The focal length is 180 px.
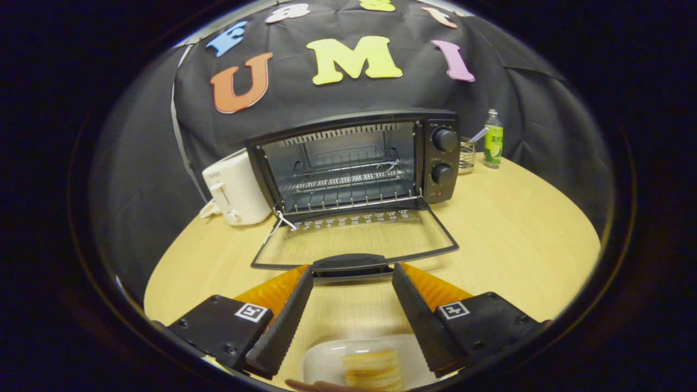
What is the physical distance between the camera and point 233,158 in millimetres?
271

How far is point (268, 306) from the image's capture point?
7.7cm

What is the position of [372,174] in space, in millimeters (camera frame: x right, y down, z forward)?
(40, -68, 360)

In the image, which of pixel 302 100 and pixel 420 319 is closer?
pixel 420 319

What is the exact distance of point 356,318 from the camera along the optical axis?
0.506 feet

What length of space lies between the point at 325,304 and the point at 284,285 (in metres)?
0.101

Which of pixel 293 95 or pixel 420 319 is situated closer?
pixel 420 319

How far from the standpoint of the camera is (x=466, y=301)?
0.066 m

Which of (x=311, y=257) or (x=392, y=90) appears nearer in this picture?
(x=311, y=257)

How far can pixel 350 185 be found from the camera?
338 millimetres

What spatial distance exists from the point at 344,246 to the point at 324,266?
9.0 centimetres

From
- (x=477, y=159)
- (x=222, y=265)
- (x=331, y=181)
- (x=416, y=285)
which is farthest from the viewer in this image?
(x=477, y=159)

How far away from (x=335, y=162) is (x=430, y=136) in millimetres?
285

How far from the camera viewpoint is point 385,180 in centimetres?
33.6

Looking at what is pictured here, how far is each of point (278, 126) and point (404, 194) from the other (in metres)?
0.545

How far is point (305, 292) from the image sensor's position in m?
0.117

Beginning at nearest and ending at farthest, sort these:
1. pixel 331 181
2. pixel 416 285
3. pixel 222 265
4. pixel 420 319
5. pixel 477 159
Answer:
pixel 420 319
pixel 416 285
pixel 222 265
pixel 331 181
pixel 477 159

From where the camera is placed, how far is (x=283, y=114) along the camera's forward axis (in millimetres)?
541

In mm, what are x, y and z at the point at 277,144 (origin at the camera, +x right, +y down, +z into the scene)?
(-111, -100, 236)

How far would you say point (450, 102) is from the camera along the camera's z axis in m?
0.534

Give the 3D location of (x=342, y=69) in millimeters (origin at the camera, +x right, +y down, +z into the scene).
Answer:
(-39, -570, 481)

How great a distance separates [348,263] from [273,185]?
7.54 inches

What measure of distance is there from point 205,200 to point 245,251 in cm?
69.2
